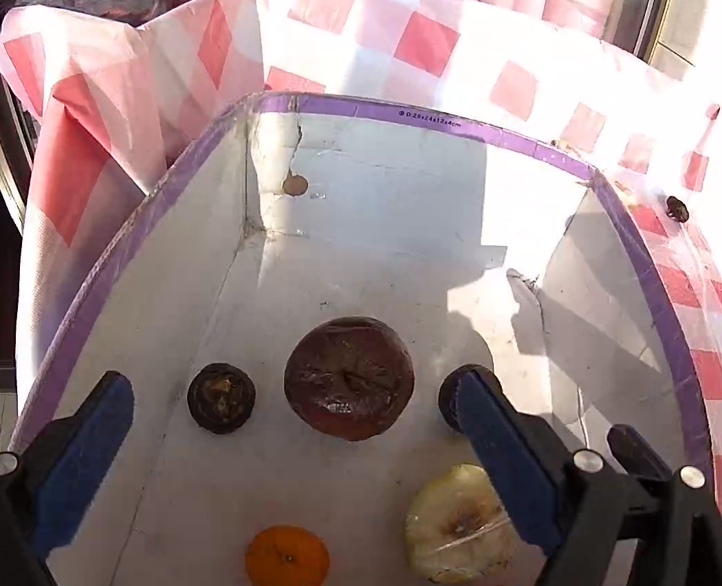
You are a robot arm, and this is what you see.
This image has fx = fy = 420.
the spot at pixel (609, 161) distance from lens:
18.7 in.
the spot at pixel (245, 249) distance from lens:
12.2 in.
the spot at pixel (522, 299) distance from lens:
12.7 in.
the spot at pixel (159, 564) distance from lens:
6.7 in.
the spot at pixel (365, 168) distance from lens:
11.2 in.
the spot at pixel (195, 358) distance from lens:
9.8 in.
